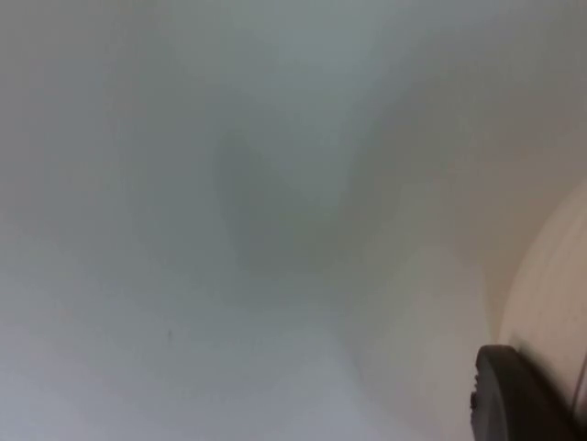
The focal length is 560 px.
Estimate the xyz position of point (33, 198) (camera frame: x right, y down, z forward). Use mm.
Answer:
(-64, -8, 138)

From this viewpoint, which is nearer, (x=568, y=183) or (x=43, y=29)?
(x=43, y=29)

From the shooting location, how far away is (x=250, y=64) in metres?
0.14

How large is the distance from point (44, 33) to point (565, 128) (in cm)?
13.6

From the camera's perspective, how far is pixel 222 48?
0.457ft

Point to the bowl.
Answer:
(550,312)

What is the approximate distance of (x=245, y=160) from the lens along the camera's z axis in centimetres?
14.4

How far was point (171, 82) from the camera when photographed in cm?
13.9

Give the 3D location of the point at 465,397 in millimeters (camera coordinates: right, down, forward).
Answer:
(49, 48, 164)

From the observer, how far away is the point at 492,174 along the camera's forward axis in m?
0.15

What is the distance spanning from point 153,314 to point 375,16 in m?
0.10

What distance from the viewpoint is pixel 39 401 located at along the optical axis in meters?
0.14

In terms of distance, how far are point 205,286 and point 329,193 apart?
0.04 metres

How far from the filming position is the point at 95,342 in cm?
14.5

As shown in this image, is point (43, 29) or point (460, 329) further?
point (460, 329)

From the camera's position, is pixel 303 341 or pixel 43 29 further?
pixel 303 341

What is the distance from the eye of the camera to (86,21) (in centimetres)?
13.4
